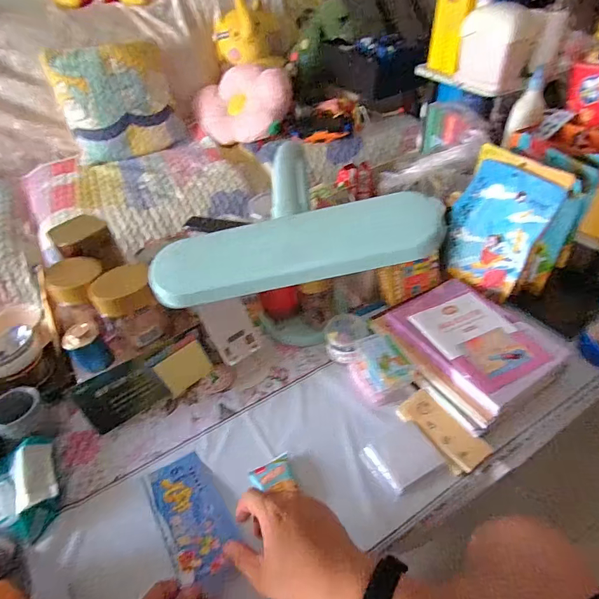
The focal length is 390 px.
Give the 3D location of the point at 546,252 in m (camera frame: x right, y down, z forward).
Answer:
(0.435, -0.082, 0.673)

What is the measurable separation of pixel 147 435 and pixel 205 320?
0.654 ft

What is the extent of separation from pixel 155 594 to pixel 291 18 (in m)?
2.079

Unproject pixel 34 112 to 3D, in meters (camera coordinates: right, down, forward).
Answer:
(-0.953, -0.671, 1.497)

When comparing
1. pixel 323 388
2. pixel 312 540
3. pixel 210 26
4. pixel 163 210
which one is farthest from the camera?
pixel 210 26

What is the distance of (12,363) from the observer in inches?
24.04

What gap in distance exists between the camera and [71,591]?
1.455 feet

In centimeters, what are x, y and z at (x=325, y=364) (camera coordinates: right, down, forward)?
(4.6, 11.2, 65.8)

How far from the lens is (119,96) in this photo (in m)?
1.438

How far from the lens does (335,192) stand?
2.737ft

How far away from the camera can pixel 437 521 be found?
466mm

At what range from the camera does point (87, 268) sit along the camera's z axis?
575mm

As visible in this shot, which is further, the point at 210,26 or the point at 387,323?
the point at 210,26

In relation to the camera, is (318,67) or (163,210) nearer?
(163,210)

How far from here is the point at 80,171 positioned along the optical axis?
1.447 metres

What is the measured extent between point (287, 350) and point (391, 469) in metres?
0.266

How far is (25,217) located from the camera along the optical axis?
1349mm

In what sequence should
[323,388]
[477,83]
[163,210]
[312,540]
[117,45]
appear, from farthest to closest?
[117,45], [163,210], [477,83], [323,388], [312,540]

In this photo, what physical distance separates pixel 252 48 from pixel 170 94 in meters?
0.366

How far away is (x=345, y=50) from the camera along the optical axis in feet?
5.304

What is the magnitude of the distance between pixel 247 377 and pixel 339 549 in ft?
1.124

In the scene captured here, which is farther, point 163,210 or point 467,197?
point 163,210

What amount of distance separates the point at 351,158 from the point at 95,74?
3.028ft
